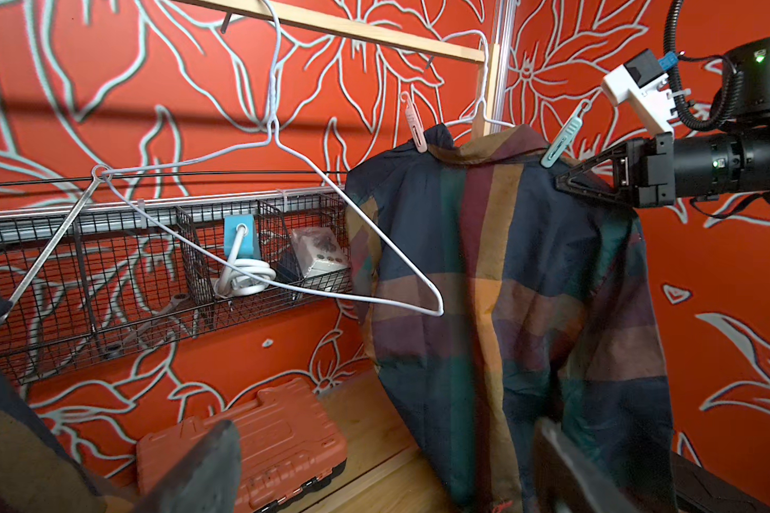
(1) Would the mint clothespin at 563,140 remain out ahead of the end effector after it moves 200 mm forward? Answer yes or no.
Solution: yes
(2) Does the mint clothespin at 563,140 sit on the left-hand side of the gripper in this picture? Answer yes or no.
Solution: no
